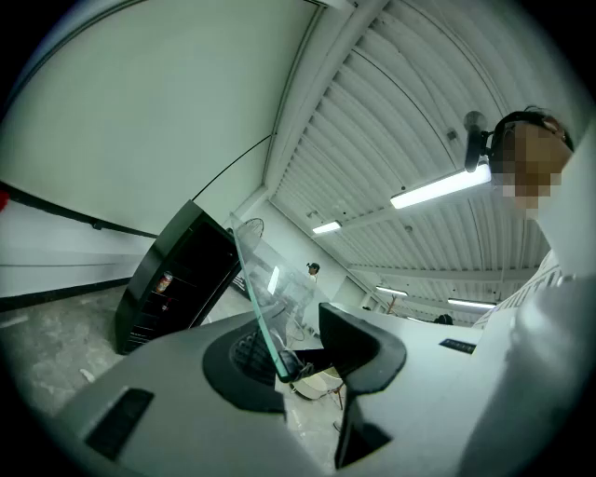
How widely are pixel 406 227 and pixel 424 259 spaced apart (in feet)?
3.176

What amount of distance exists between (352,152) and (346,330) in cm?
215.2

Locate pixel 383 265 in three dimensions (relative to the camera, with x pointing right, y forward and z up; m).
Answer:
(2.325, 3.507, -0.730)

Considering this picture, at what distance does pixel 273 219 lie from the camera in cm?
430.4

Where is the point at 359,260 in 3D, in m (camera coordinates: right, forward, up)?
(1.908, 4.163, -0.682)

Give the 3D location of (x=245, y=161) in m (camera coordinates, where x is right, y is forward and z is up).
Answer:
(-0.769, 1.805, 1.111)

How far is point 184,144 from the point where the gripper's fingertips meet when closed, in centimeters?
133.0

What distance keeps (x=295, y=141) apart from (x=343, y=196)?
1.282 m

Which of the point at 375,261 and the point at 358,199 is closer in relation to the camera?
the point at 358,199

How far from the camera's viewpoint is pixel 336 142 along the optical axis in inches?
66.66

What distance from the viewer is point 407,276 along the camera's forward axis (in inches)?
112.69

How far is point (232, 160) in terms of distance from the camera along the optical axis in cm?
152.3

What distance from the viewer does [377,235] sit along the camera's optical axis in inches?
107.29

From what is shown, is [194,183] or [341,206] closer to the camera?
[194,183]

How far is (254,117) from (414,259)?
367.5cm

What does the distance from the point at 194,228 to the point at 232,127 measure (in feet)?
3.763

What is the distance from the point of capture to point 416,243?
2.159m

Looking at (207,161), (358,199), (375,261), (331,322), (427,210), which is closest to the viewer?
(331,322)

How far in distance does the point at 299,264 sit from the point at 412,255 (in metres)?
3.081

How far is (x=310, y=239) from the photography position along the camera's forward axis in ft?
15.288

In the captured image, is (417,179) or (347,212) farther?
(347,212)

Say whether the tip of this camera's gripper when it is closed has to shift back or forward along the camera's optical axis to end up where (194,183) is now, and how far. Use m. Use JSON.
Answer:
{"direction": "forward", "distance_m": 1.102}

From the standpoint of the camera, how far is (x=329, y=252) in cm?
471.5

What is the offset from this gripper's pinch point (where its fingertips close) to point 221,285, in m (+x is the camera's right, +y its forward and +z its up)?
(-0.478, 0.656, -0.231)

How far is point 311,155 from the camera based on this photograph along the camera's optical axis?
2.148m

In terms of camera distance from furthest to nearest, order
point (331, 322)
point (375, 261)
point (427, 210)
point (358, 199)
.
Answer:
point (375, 261) > point (358, 199) > point (427, 210) > point (331, 322)

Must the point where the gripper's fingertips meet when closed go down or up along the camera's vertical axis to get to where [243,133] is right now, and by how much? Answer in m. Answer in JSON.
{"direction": "up", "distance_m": 1.215}
